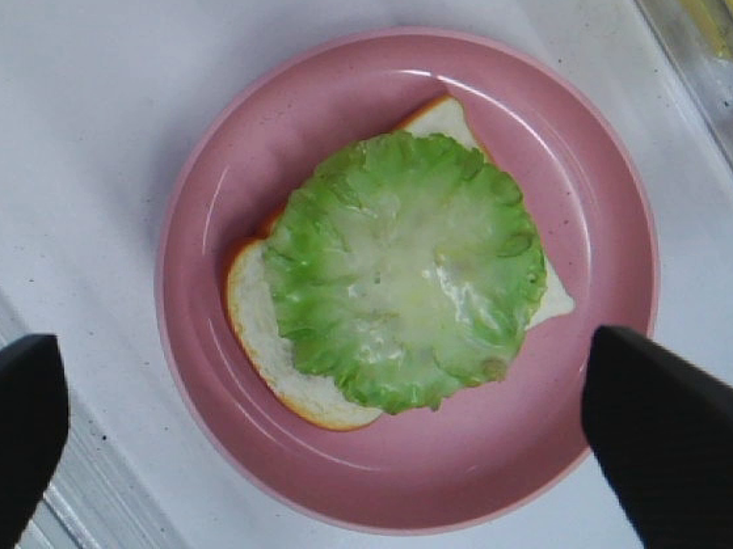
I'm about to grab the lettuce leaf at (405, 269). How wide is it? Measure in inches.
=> I'd estimate 4.5 inches.
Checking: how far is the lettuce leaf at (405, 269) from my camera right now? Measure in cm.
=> I'd estimate 26.6 centimetres.
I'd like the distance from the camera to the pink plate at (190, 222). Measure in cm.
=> 27.1 centimetres or so.
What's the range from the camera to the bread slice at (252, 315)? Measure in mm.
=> It's about 264 millimetres away.
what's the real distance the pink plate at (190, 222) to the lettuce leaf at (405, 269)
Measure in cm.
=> My estimate is 9.2 centimetres.
